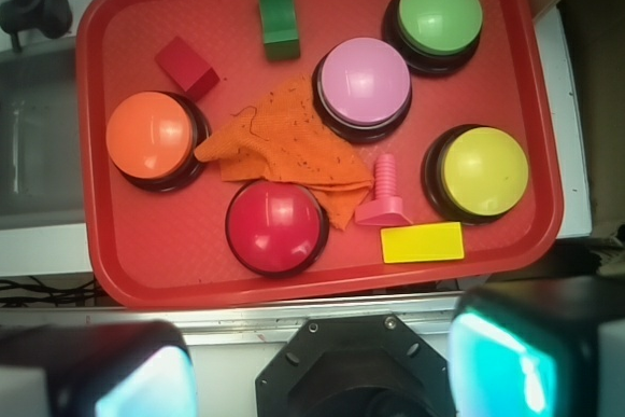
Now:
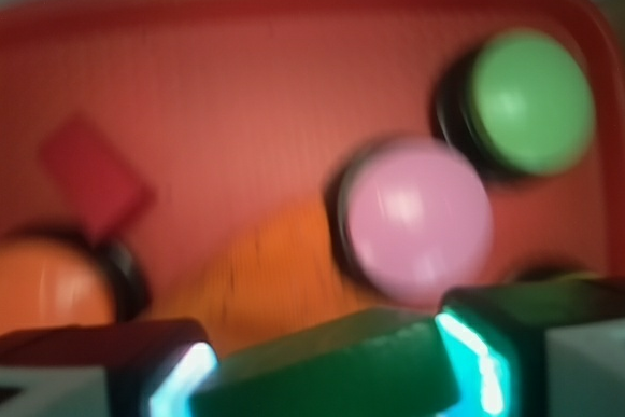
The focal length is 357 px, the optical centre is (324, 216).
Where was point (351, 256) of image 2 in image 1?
[323, 102]
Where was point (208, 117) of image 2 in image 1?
[248, 38]
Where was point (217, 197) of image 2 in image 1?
[252, 82]
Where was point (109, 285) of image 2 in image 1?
[191, 117]
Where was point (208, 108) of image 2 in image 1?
[248, 33]
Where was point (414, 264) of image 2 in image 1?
[359, 105]
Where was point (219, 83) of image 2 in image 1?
[255, 19]
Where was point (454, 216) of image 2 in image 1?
[384, 78]
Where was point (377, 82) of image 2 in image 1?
[349, 14]
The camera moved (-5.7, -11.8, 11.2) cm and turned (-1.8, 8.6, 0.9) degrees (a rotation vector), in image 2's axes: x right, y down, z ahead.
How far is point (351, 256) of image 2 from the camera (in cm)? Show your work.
In image 1: (323, 102)
Lens distortion: small
Corrected for the turn = (323, 102) rotated by (1.8, -8.6, -0.9) degrees = (267, 88)
Parallax in y = 88 - 256 = -168 px
Pixels from centre = 88 - 216 = -128 px
Depth = (focal length × move down - pixels from centre × move ahead) / parallax = (357 × (-11.8) - (-128) × 11.2) / (-168) = (-4212.6 - (-1433.6)) / (-168) = -2779 / (-168) = 16.5 cm
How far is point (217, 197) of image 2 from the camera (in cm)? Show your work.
In image 1: (252, 82)
Lens distortion: small
Corrected for the turn = (252, 82) rotated by (1.8, -8.6, -0.9) degrees = (190, 64)
Parallax in y = 64 - 197 = -133 px
Pixels from centre = 64 - 216 = -152 px
Depth = (focal length × move down - pixels from centre × move ahead) / parallax = (357 × (-11.8) - (-152) × 11.2) / (-133) = (-4212.6 - (-1702.4)) / (-133) = -2510.2 / (-133) = 18.9 cm
